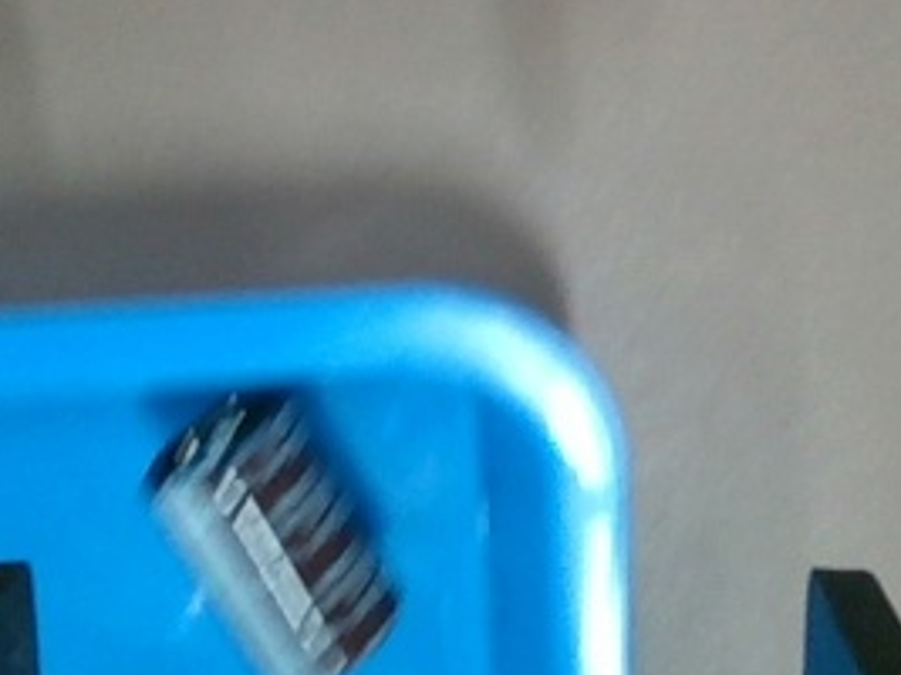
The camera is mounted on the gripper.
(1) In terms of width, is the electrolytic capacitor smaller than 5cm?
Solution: yes
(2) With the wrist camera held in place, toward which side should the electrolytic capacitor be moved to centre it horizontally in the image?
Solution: right
